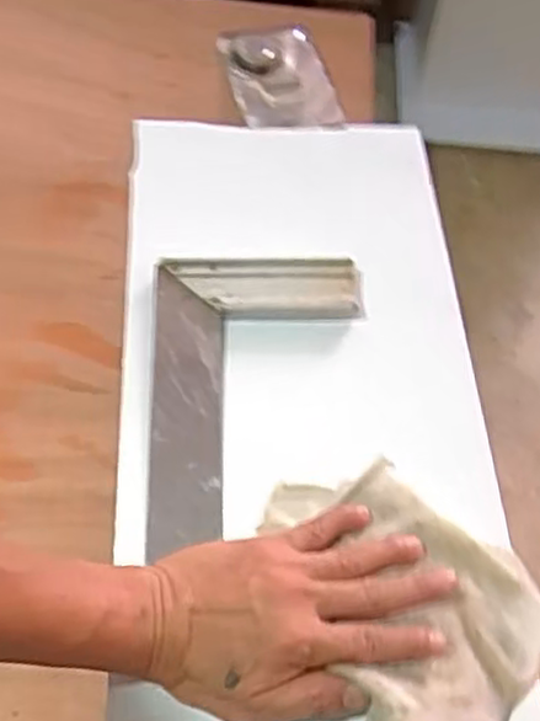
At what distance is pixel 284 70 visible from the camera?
89.9 centimetres

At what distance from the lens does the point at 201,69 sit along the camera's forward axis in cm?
119.5

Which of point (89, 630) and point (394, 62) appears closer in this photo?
point (89, 630)

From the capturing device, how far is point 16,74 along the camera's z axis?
118.7 cm

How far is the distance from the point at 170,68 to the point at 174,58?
0.049 ft

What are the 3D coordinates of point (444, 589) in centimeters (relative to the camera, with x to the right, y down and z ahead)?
(9.7, 12.7, 46.7)

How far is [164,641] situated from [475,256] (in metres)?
1.211

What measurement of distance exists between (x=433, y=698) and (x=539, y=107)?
1.505 m

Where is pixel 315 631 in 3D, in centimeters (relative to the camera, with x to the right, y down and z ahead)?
(2.4, 13.8, 43.2)

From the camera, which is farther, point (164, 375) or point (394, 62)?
point (394, 62)

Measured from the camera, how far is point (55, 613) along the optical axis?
387mm

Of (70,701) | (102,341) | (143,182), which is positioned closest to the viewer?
(143,182)

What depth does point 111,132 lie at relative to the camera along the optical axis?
118.3 centimetres

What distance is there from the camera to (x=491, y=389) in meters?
1.394

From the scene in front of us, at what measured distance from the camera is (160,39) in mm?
1206

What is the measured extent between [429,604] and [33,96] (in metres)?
0.963

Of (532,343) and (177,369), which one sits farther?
(532,343)

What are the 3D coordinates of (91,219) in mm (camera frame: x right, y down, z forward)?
(-228, -182, 1112)

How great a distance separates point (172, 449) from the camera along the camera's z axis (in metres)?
0.535

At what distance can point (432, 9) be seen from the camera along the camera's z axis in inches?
67.96

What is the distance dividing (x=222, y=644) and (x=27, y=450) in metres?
0.549

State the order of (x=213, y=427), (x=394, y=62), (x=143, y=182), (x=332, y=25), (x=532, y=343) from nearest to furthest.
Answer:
(x=213, y=427), (x=143, y=182), (x=332, y=25), (x=532, y=343), (x=394, y=62)

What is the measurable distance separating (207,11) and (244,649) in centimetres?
103.8
